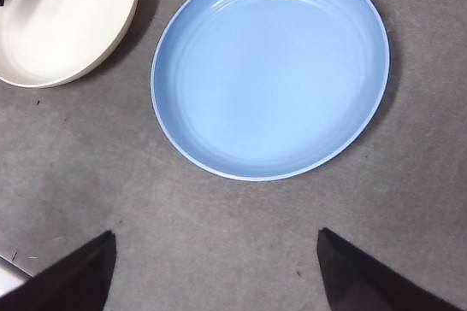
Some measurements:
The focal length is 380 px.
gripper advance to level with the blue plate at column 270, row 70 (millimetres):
243
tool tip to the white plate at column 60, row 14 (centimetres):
39
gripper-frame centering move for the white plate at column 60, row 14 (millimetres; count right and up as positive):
(-172, +57)
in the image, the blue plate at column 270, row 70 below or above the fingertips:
above
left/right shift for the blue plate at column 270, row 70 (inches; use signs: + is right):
+2
